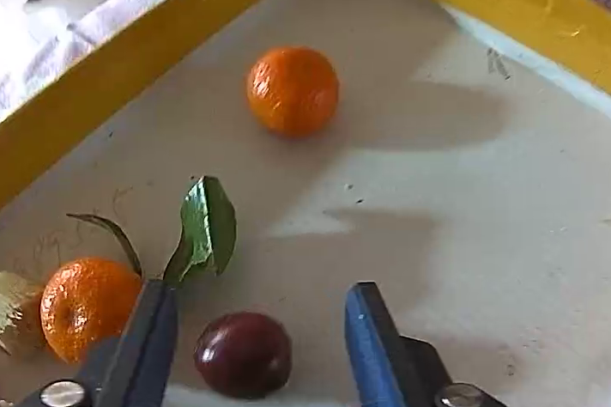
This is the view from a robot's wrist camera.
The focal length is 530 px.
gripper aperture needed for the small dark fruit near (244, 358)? 0.027 metres
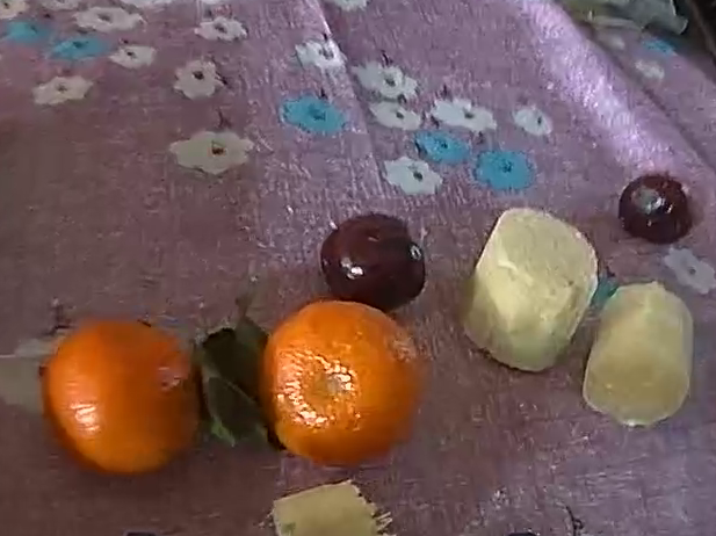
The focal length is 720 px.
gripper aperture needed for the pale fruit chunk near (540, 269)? 0.032 metres
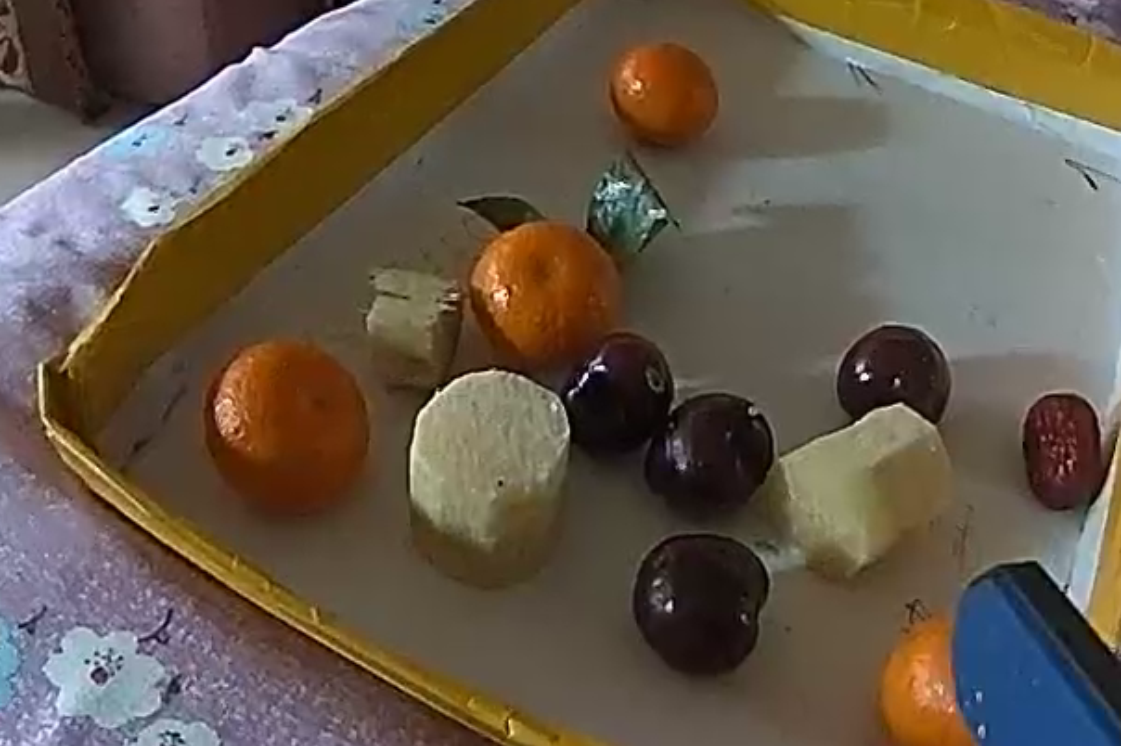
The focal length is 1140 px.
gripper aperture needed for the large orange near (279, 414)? 0.035 metres
